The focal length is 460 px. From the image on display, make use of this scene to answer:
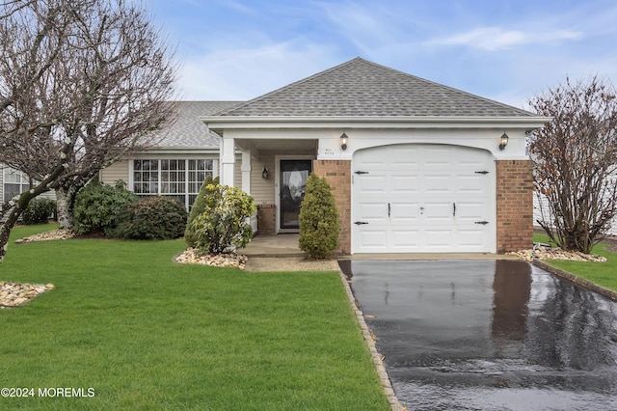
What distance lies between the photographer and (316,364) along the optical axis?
152 inches

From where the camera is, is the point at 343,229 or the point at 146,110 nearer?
the point at 343,229

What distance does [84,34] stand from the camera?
7539mm

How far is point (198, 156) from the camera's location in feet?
54.7

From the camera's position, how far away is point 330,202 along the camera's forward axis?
9578 mm

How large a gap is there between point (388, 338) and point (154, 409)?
101 inches

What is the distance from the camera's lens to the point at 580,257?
1010 centimetres

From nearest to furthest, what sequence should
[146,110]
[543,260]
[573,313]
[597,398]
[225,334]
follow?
[597,398] → [225,334] → [573,313] → [543,260] → [146,110]

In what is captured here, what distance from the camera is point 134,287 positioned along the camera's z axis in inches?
279

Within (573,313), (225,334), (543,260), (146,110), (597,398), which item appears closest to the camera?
(597,398)

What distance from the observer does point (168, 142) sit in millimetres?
16766

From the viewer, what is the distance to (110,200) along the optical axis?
46.4 ft

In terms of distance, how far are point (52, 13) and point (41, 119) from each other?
5.36 feet

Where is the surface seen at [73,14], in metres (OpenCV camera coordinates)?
(-3.13, -2.54, 6.18)

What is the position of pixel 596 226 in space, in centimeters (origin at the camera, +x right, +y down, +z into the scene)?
(639, 46, 1030)

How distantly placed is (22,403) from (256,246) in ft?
27.9

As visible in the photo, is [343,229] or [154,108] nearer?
[343,229]

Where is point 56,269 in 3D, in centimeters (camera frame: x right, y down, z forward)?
(-463, 118, 852)

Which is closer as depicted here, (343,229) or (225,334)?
(225,334)

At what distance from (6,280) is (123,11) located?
5.40 meters

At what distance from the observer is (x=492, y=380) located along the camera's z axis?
12.3 feet

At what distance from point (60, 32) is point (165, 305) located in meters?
3.79

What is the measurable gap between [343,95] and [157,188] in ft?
27.9
